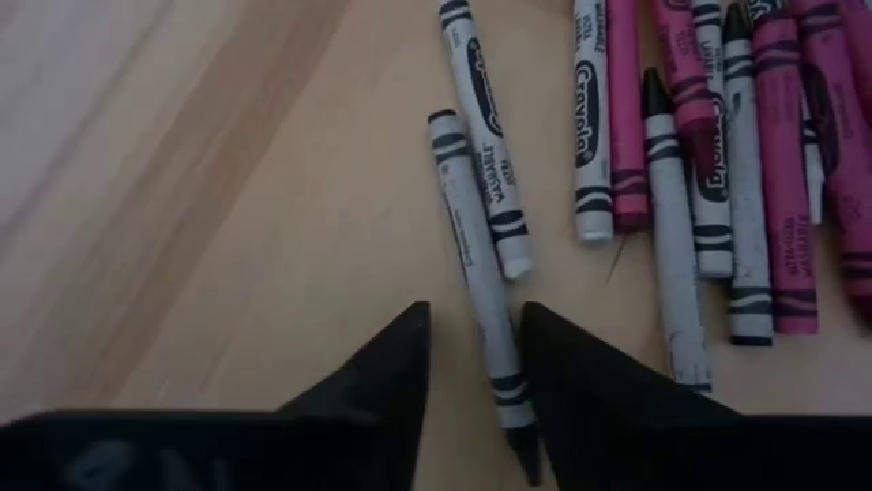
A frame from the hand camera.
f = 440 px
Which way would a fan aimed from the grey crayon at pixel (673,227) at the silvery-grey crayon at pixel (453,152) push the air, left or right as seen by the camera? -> Left
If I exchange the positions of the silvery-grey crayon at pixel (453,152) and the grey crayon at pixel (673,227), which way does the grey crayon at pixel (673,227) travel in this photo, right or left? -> Left
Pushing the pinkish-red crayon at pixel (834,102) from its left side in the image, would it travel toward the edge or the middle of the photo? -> The edge
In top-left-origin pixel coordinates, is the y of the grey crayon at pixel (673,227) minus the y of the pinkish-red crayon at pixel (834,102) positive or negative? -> Positive
